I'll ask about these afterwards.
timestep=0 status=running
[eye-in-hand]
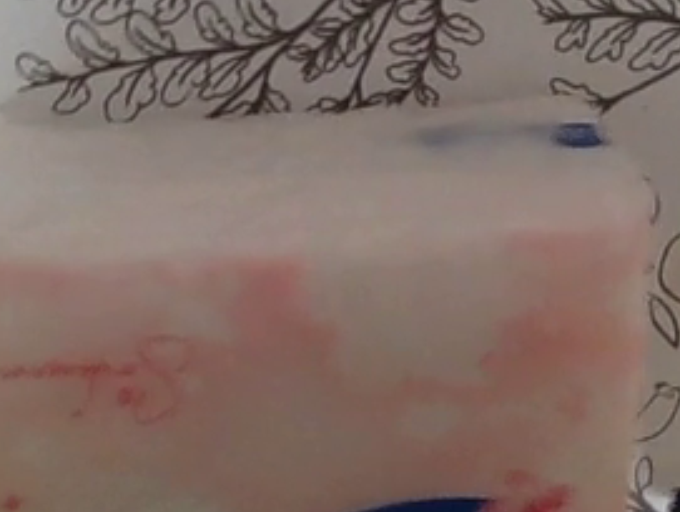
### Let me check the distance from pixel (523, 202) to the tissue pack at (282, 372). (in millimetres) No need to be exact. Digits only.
18

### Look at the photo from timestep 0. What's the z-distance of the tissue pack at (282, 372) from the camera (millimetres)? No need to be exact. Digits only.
62

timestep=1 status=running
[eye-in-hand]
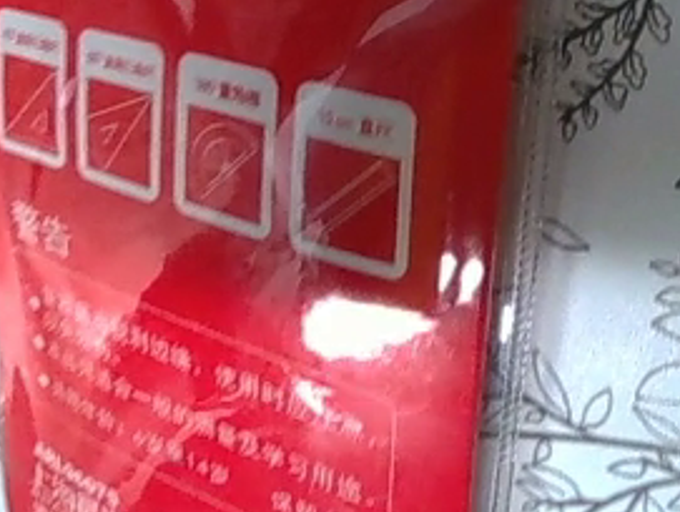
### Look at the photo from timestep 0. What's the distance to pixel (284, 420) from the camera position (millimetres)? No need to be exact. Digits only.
63

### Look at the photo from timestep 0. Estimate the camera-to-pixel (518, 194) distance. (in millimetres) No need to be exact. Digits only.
62

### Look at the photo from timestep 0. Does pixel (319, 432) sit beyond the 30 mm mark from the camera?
yes

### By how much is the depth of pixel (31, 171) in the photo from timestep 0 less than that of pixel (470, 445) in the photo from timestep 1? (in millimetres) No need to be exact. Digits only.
32

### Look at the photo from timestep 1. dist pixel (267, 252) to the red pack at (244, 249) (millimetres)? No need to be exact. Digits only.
3

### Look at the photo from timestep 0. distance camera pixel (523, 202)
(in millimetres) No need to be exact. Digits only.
62

